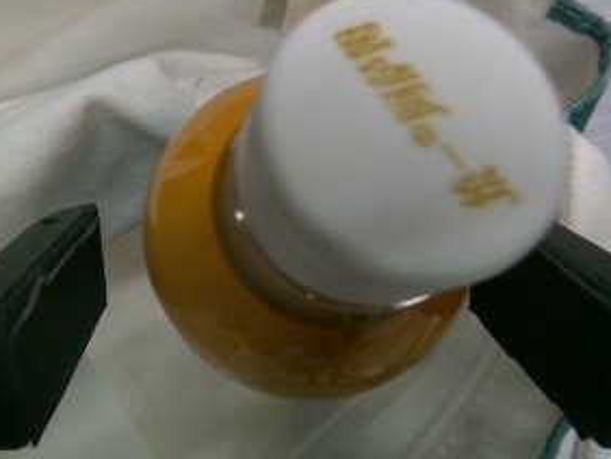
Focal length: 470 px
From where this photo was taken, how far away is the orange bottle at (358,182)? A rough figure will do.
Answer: 4 cm
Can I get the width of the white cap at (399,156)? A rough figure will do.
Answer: 3 cm
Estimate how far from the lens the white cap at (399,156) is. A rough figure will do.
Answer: 4 cm
